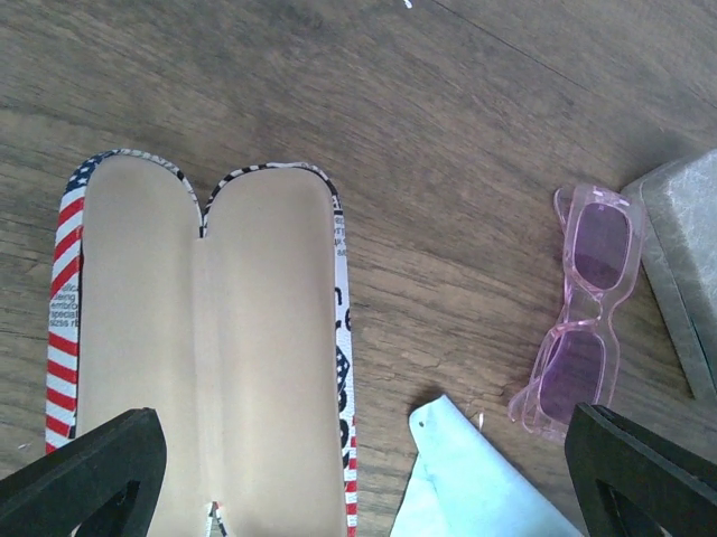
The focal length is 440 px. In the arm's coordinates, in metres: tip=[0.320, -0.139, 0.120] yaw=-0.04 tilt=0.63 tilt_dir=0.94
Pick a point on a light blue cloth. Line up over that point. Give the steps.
Light blue cloth: at (464, 492)
Going straight down, the gripper lands at: (283, 374)
Gap right in the picture ≈ 0.099 m
Gap up in the picture ≈ -0.070 m
Picture right, in the arm's axes = (cos(yaw), sin(yaw)) = (cos(-0.04), sin(-0.04)) = (0.999, -0.040)
Picture up, in the arm's axes = (-sin(yaw), cos(yaw)) = (0.040, 0.999)
Move = gap right × picture right + gap up × picture up = 0.099 × (0.999, -0.040) + (-0.070) × (0.040, 0.999) = (0.096, -0.074) m
Goal = tip + move = (0.320, -0.139) + (0.096, -0.074) = (0.416, -0.213) m
Length of the move = √(0.096² + (-0.074)²) = 0.121 m
Lined up to begin with (within 0.02 m)? 0.121 ≥ 0.02, so no
